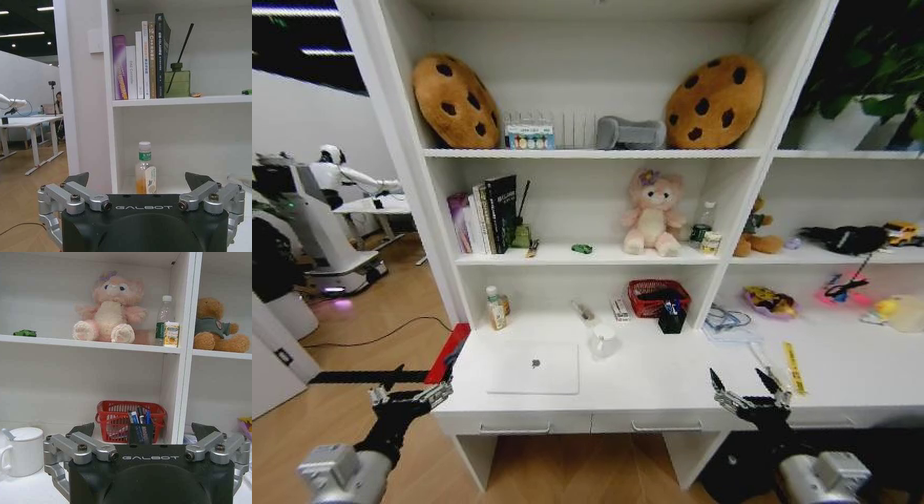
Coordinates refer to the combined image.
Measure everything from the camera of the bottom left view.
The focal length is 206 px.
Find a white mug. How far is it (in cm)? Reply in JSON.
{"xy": [21, 450], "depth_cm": 48.7}
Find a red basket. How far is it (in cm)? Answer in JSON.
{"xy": [120, 415], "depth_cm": 69.2}
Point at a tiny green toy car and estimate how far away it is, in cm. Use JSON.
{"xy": [25, 332], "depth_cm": 64.0}
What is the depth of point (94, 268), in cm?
80.2
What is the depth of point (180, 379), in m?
0.641
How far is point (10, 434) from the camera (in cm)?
48.5
